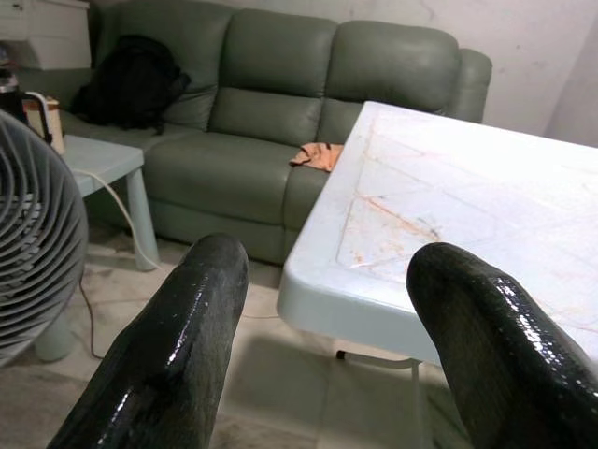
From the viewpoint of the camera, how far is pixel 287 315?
26.6 cm

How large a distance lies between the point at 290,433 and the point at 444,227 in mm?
761

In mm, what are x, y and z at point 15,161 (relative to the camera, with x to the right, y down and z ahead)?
(-263, -56, 352)

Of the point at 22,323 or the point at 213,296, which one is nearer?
the point at 213,296

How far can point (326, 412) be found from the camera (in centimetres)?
98.0

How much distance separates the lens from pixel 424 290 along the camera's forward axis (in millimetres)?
96

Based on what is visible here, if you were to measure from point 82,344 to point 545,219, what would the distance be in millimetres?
1154

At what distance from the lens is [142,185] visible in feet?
4.20

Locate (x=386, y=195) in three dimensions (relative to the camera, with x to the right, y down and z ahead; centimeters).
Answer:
(9.8, -3.1, 42.9)

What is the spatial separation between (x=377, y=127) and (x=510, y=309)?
2.273ft

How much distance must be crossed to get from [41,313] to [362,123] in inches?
23.21

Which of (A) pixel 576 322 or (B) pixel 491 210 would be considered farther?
(B) pixel 491 210

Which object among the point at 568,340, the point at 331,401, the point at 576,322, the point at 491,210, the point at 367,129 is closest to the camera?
the point at 568,340

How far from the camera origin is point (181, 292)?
70mm

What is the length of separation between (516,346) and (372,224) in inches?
11.68

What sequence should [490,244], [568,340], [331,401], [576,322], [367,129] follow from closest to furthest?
[568,340] < [576,322] < [490,244] < [367,129] < [331,401]

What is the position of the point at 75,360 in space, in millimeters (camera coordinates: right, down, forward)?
(-605, 373, 1022)

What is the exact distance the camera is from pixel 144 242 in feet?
4.44

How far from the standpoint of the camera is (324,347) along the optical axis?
117.8 cm

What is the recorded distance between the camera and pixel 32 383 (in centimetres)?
94.6

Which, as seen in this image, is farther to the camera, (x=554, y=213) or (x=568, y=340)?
(x=554, y=213)

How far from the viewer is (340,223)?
0.35 m

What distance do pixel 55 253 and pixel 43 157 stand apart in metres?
0.10
